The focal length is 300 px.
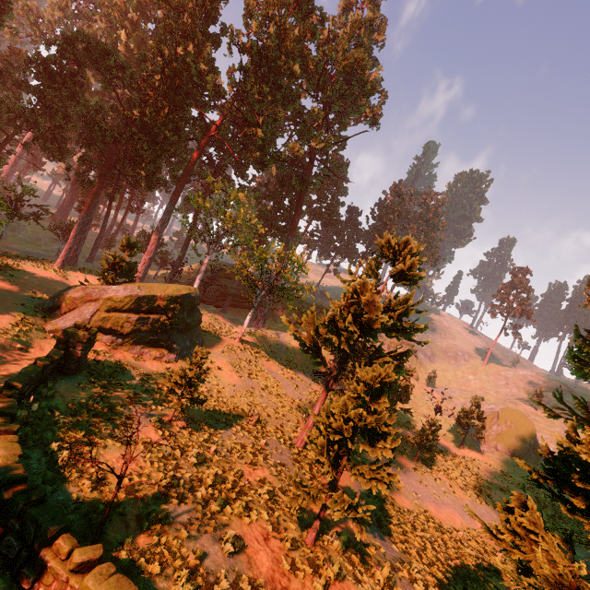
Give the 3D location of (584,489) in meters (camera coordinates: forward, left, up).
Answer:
(5.54, -5.43, -3.66)

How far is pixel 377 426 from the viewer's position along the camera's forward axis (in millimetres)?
9094

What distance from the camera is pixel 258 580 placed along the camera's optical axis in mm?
7309

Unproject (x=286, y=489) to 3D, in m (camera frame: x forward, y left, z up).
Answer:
(11.67, 0.35, -7.71)

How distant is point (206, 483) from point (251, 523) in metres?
2.07

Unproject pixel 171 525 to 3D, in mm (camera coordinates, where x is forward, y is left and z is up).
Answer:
(8109, 3408, -6323)

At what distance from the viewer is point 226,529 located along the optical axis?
853 centimetres

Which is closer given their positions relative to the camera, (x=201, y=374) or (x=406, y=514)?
(x=201, y=374)

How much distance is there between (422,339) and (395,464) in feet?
192

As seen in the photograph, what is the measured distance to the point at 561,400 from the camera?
50.5ft

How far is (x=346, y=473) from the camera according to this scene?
17.3m

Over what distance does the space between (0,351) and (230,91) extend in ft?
106

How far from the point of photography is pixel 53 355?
11891mm

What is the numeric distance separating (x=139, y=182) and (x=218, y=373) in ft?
73.1

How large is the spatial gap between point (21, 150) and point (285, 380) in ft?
234

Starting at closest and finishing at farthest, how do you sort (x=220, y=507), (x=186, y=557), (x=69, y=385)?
1. (x=186, y=557)
2. (x=220, y=507)
3. (x=69, y=385)

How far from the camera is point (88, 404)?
38.5 ft

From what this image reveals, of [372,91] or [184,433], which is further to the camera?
[372,91]

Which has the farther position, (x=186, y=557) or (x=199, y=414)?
(x=199, y=414)

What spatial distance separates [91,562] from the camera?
5.30m

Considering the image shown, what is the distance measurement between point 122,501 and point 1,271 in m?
22.6

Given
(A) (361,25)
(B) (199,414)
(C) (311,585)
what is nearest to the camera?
(C) (311,585)

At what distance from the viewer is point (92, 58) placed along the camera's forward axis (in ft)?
105
